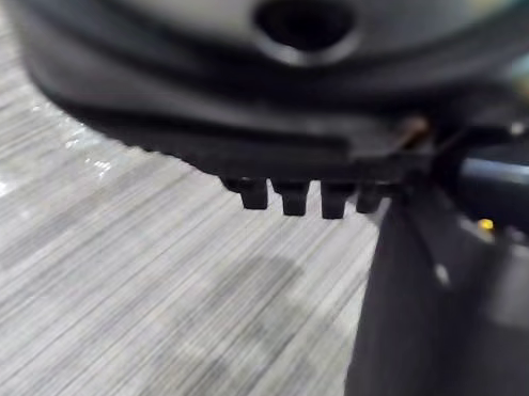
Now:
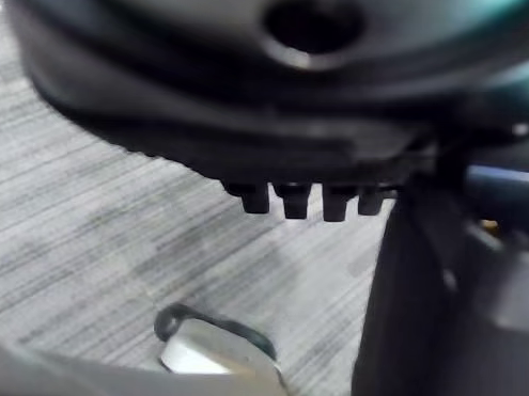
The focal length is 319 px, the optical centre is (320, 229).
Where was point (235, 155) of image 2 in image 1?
on the gripper
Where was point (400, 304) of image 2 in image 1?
on the gripper
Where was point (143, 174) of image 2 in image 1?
[179, 309]
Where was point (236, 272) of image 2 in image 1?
[287, 382]
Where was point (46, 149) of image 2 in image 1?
[89, 314]
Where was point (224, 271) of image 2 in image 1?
[276, 384]
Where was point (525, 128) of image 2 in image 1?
on the gripper
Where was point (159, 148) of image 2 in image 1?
on the gripper
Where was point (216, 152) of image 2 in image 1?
on the gripper
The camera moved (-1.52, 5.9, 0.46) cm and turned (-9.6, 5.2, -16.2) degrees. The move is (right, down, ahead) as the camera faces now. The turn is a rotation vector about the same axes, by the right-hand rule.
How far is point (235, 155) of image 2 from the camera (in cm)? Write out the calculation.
Match in image 1: it moves with the camera, so can't triangulate
Depth ≈ 6.3 cm
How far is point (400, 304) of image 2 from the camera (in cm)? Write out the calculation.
Match in image 1: it moves with the camera, so can't triangulate
Depth ≈ 6.1 cm
